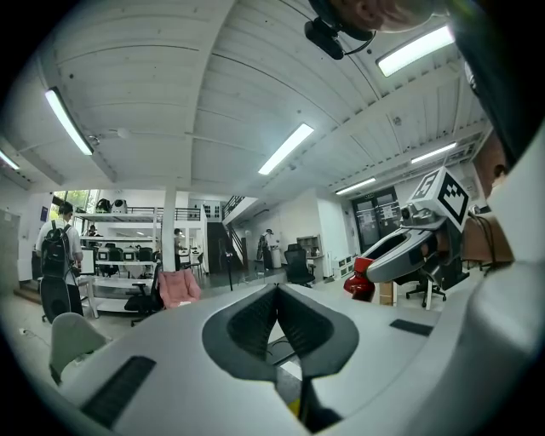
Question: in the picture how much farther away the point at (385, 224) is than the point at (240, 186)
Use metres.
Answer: ~0.71 m.

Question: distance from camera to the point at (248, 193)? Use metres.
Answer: ~3.47 m.

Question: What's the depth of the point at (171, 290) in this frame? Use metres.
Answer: ~1.61 m.

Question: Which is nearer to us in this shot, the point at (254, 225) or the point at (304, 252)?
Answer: The point at (304, 252).

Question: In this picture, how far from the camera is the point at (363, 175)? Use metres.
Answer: ~3.15 m.

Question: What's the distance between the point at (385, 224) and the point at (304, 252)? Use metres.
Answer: ~3.77 m.

